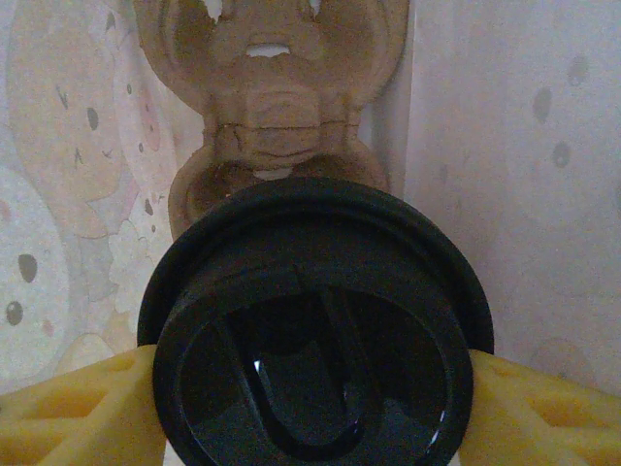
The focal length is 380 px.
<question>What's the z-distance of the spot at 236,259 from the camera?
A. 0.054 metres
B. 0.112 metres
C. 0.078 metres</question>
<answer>C. 0.078 metres</answer>
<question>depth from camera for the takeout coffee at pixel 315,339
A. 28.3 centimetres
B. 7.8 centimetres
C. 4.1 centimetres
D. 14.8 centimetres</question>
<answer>B. 7.8 centimetres</answer>
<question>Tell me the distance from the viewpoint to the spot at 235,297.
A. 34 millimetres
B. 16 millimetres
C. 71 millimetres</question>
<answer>C. 71 millimetres</answer>
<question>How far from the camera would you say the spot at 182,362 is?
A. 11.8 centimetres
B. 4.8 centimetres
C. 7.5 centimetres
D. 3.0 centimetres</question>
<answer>C. 7.5 centimetres</answer>
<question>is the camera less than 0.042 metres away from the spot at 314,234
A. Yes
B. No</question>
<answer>B. No</answer>
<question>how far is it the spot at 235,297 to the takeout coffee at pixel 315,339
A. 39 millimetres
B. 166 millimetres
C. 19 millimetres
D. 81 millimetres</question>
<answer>C. 19 millimetres</answer>
